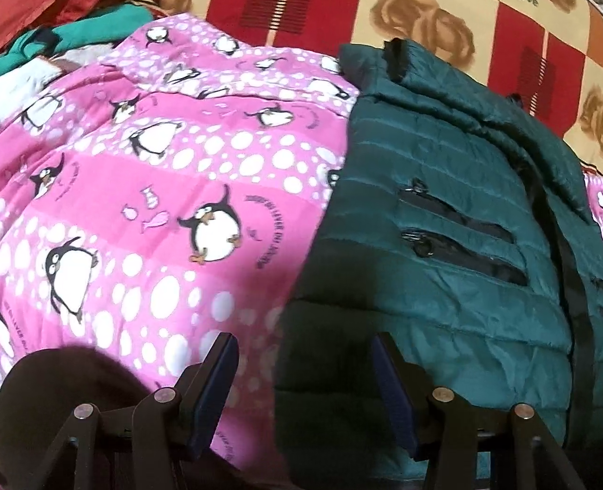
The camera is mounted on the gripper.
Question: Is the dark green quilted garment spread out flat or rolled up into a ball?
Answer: It is spread out flat.

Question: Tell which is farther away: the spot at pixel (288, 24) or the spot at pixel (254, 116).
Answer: the spot at pixel (288, 24)

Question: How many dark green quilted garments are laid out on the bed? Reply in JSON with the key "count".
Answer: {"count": 1}

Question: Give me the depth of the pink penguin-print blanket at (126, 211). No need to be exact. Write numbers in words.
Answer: eighteen centimetres

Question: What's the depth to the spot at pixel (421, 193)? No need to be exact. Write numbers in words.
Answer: twenty centimetres

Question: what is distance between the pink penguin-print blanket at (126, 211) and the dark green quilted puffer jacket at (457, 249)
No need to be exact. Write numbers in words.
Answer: twenty-three centimetres

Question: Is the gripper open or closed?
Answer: The gripper is open.

